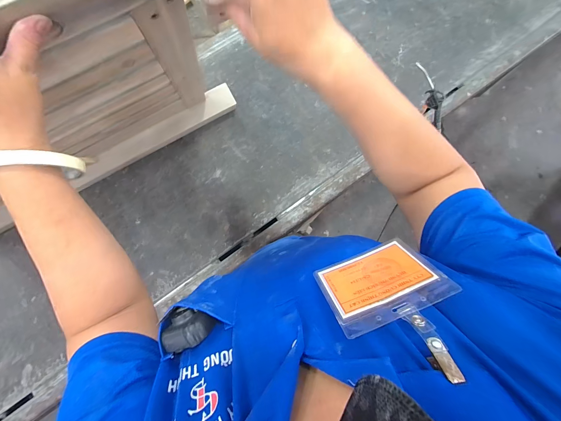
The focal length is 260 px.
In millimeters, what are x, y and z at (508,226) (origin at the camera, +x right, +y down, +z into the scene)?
(218, 15, 243)

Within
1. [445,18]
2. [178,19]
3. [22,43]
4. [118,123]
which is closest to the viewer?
[22,43]

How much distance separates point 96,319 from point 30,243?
0.358 feet

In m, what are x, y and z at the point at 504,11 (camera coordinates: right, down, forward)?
(0.857, -0.760, 0.975)

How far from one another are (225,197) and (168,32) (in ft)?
1.59

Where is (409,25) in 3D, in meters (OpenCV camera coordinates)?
(0.494, -0.710, 0.979)

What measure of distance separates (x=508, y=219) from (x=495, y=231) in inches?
0.97

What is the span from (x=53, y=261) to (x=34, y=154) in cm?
11.4

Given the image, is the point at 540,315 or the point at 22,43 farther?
the point at 22,43

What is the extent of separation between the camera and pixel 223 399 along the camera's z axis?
0.663 ft

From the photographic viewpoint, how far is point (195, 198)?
2.584ft

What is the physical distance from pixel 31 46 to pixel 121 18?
10.0 centimetres

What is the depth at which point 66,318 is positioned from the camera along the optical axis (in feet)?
0.97

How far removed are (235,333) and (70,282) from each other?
197 millimetres

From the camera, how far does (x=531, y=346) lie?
16.8cm

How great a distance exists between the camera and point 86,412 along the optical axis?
0.22 metres

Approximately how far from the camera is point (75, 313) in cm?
29.3

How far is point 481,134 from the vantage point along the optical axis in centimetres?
164.4

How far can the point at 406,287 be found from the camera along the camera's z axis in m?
0.22

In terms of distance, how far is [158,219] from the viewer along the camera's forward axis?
772mm

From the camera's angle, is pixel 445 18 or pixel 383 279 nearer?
pixel 383 279

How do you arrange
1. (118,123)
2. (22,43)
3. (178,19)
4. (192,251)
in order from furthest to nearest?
(192,251) → (118,123) → (178,19) → (22,43)

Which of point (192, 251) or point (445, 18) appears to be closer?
point (192, 251)
